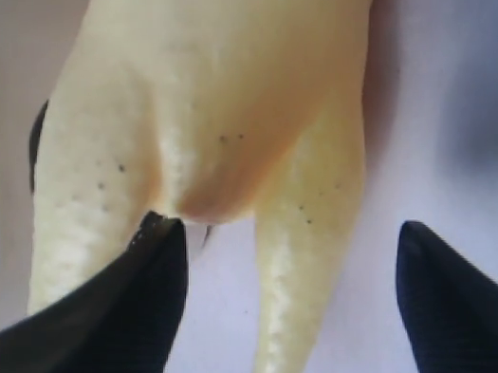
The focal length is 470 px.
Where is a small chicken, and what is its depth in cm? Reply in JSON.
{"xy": [206, 101], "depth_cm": 11.7}
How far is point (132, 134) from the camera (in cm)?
11.7
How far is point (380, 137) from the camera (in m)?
0.164
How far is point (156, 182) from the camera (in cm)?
11.7
